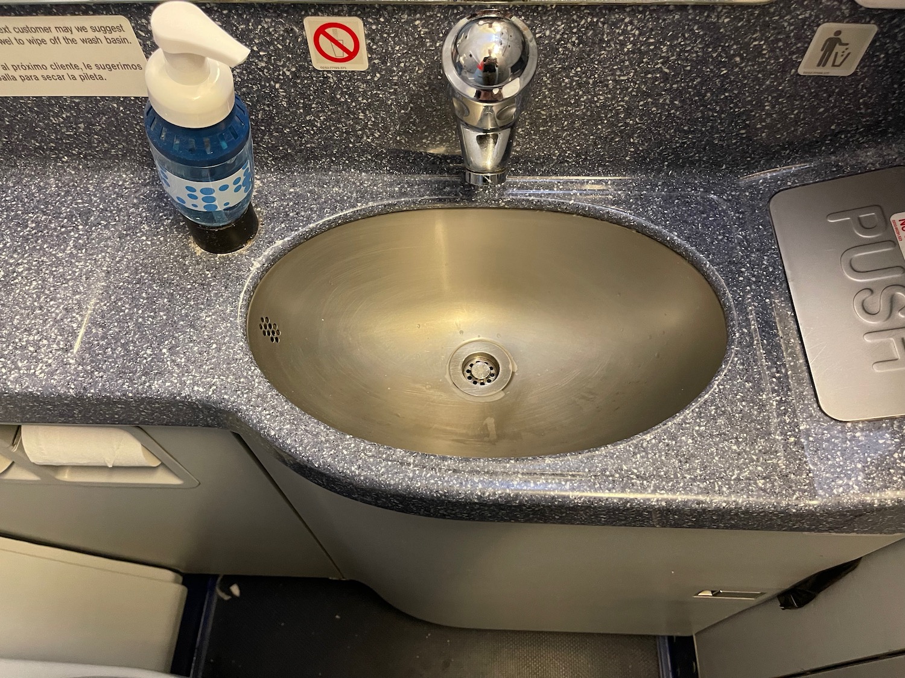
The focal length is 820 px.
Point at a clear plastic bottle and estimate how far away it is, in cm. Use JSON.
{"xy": [206, 166], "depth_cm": 45.1}
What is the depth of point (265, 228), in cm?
53.3
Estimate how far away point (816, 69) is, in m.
0.492
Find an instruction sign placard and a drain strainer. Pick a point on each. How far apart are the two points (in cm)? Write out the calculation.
Instruction sign placard: at (837, 49), depth ≈ 48.2 cm
Drain strainer: at (481, 368), depth ≈ 59.6 cm
Offset across the image ≈ 28.2 cm
Depth offset = 59.6 - 48.2 = 11.4 cm
Distance = √(offset across the image² + depth offset²) = √(28.2² + 11.4²) = 30.4 cm
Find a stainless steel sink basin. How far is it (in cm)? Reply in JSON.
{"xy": [487, 332], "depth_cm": 60.8}
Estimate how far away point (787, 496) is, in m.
0.429
